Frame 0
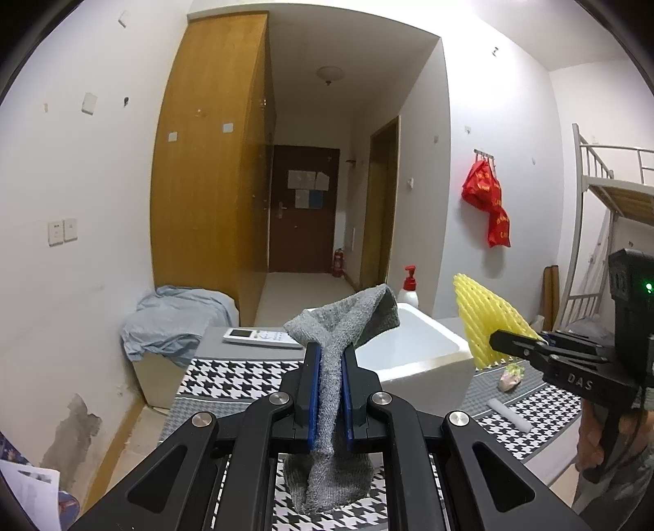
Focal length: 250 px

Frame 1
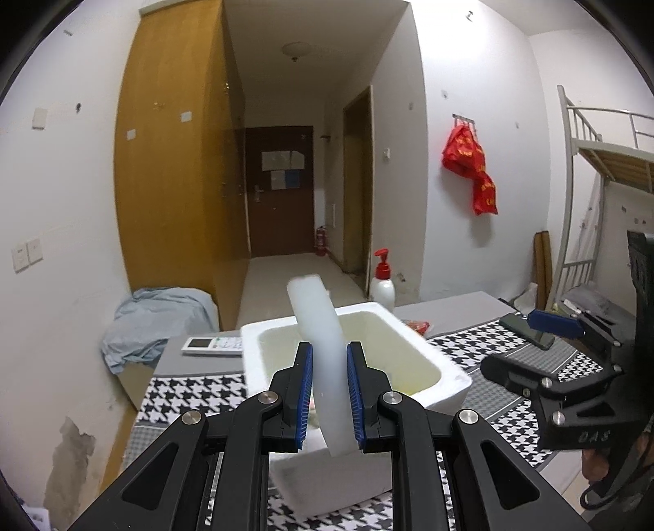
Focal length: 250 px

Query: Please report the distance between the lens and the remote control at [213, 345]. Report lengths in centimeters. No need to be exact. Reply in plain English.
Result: Roughly 47 centimeters from the viewpoint.
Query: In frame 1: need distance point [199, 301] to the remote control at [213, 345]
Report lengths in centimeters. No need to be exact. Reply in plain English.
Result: 88 centimeters
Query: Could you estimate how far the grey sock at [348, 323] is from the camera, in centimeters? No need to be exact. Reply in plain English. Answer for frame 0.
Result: 12 centimeters or so.
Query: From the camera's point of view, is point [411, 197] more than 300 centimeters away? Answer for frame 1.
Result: nope
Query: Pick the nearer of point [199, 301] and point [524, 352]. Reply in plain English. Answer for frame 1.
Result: Looks like point [524, 352].
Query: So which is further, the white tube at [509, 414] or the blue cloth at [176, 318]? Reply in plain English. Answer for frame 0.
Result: The blue cloth sits farther back.
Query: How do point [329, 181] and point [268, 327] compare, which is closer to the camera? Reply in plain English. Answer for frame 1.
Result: Point [268, 327] is closer.
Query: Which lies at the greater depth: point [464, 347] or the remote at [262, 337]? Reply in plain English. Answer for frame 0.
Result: The remote at [262, 337], I'd say.
